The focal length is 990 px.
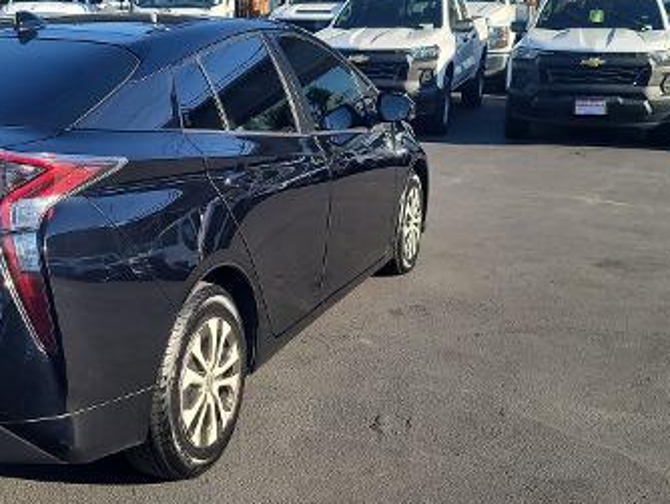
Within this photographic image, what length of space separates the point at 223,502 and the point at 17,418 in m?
0.89

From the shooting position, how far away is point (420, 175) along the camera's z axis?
643cm

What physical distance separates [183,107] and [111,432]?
1.23m

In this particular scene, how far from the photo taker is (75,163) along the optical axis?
2950 mm

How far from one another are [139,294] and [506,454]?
1.63m

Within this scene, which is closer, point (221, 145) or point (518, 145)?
point (221, 145)

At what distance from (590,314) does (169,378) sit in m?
3.09

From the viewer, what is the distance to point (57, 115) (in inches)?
125

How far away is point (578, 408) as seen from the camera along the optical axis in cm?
438

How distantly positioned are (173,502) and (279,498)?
372mm

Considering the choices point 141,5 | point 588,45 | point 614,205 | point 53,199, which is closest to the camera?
point 53,199

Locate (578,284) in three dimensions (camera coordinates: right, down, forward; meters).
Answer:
(1.50, 0.19, 6.30)

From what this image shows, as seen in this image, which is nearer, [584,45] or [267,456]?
[267,456]

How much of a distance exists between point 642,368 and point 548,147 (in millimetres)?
7425

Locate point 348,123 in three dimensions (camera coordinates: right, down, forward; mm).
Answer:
(64, -647, 4979)

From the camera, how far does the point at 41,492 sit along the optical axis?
348 cm

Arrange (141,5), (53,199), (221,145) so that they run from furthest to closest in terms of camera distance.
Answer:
(141,5) > (221,145) > (53,199)

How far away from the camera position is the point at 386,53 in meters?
12.3

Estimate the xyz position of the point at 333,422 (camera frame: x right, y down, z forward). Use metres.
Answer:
(-0.01, 0.70, 4.15)

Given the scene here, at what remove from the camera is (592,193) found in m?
9.23

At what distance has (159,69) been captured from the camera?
11.9 ft

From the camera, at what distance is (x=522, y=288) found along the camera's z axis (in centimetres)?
618

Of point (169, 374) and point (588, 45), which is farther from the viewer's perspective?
point (588, 45)
